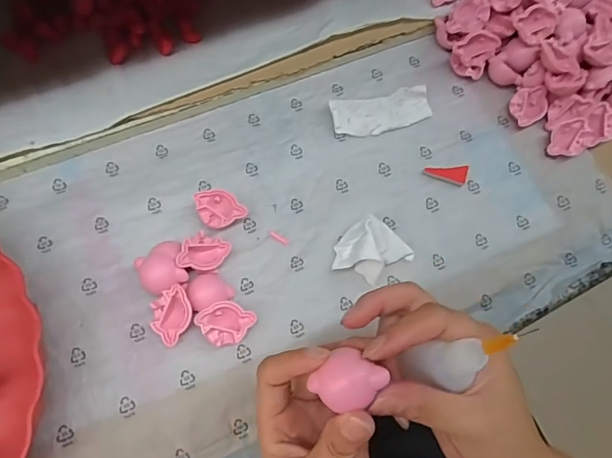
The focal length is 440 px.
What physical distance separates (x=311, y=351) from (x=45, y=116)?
274mm

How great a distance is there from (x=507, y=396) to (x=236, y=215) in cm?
20.0

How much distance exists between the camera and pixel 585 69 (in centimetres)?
36.7

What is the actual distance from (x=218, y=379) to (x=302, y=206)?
13.5 cm

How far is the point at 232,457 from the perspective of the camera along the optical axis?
0.278 metres

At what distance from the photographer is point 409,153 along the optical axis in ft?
1.161

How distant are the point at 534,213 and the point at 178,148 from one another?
0.922ft

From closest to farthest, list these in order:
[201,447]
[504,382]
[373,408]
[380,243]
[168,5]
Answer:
1. [373,408]
2. [504,382]
3. [201,447]
4. [380,243]
5. [168,5]

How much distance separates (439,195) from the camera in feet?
1.119

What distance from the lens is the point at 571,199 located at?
1.129 feet

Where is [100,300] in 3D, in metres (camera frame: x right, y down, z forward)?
(-0.138, 0.048, 0.297)

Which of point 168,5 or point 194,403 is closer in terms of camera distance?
point 194,403

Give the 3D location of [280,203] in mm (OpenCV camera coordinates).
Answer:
(-19, -19, 332)

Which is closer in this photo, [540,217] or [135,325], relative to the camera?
[135,325]

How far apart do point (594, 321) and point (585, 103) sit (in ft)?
3.951

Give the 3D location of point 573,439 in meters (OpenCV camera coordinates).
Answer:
(0.949, 0.750, 1.566)

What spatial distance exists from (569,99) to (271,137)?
0.801 feet

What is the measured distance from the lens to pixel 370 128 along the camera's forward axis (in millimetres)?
355

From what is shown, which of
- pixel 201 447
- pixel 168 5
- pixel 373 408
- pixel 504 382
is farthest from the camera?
pixel 168 5

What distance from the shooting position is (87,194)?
0.326m

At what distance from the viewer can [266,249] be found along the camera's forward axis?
0.319 metres

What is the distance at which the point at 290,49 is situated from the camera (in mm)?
365

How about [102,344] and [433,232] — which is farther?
[433,232]
